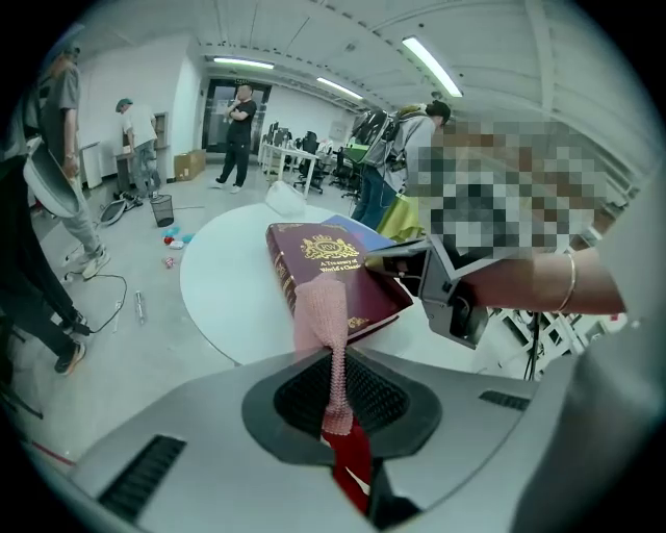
* **the surface at x=318, y=201 camera range (m):** 2.743
* **estimated 3D distance, the cloth near x=317, y=306 to the surface at x=318, y=201 (m):** 2.934
* **depth to the cloth near x=317, y=306 (m):** 0.116
* **the surface at x=386, y=297 distance to camera (m):** 0.201
* **the surface at x=340, y=324-to-surface at x=206, y=182 depth gap (m):** 2.038
* **distance between the surface at x=386, y=297 and the surface at x=305, y=227 (m):** 0.185
* **camera-to-surface at x=305, y=227 distance (m):** 0.280
* **the surface at x=253, y=288 camera distance (m):** 0.205
